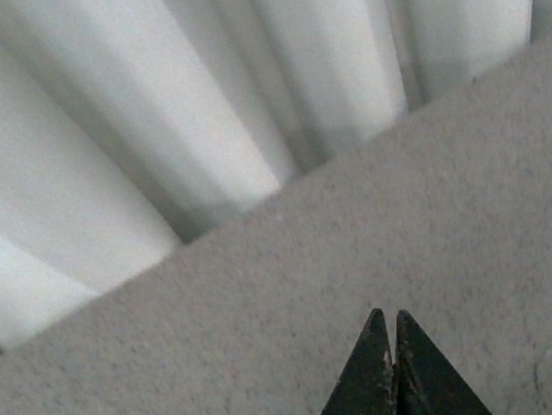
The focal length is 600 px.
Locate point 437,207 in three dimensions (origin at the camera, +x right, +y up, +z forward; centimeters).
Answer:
(12.0, 0.0, 43.5)

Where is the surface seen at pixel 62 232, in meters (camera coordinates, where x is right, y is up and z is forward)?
(-0.143, -0.017, 0.412)

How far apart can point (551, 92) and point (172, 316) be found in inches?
13.46

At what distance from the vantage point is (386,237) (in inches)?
17.18

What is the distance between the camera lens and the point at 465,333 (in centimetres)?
38.4

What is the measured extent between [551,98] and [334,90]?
0.17 m

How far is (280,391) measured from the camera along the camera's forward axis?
405 mm

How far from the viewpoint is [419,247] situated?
0.42 m

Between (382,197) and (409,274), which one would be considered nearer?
(409,274)

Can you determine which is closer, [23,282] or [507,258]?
[507,258]

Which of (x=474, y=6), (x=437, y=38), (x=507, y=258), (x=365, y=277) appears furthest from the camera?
(x=437, y=38)

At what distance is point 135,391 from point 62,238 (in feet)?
0.40

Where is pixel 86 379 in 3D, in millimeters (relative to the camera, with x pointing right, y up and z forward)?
(-140, -127, 455)

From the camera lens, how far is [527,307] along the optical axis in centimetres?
37.9

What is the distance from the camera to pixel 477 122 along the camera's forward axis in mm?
460

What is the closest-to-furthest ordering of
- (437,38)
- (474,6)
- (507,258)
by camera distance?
(507,258)
(474,6)
(437,38)

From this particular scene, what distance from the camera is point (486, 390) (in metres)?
0.36

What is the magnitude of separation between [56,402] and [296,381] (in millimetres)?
184

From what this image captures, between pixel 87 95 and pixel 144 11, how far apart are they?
0.270 feet

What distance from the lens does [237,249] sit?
1.543 ft

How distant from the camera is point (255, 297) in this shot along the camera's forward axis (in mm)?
445

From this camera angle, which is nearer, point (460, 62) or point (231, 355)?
point (231, 355)

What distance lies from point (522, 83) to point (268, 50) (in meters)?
0.21
